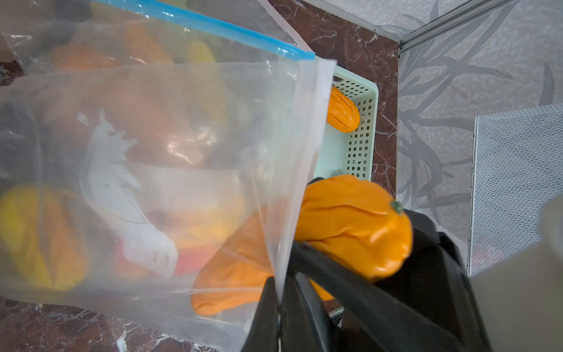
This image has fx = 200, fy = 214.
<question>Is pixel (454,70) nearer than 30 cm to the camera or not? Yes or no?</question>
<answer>No</answer>
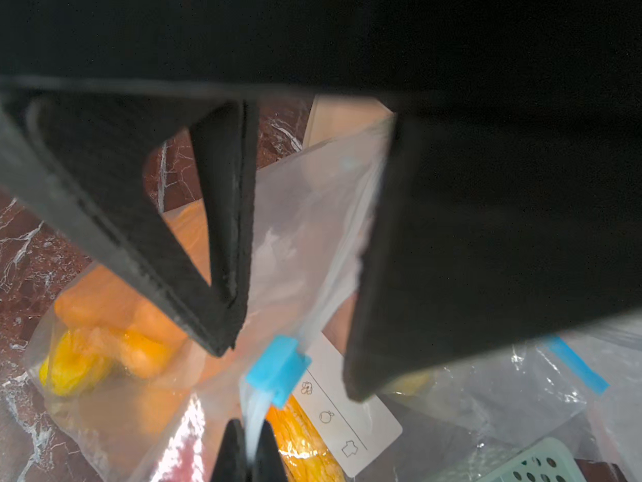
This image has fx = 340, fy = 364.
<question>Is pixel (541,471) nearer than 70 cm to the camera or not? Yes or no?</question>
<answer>Yes</answer>
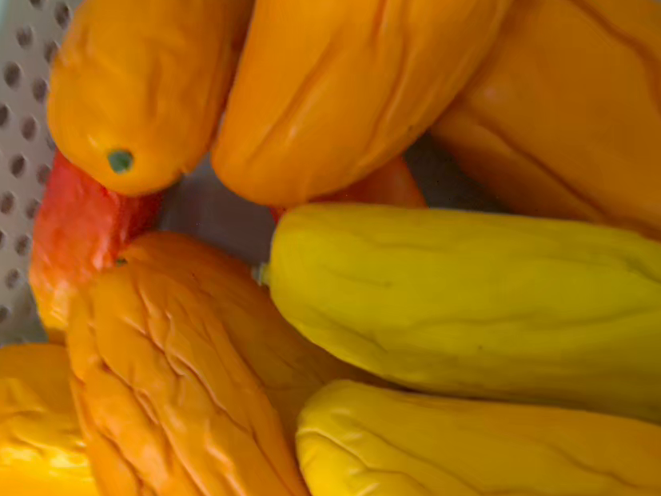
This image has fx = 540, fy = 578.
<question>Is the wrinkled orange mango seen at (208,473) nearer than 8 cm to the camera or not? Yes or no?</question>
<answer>No</answer>
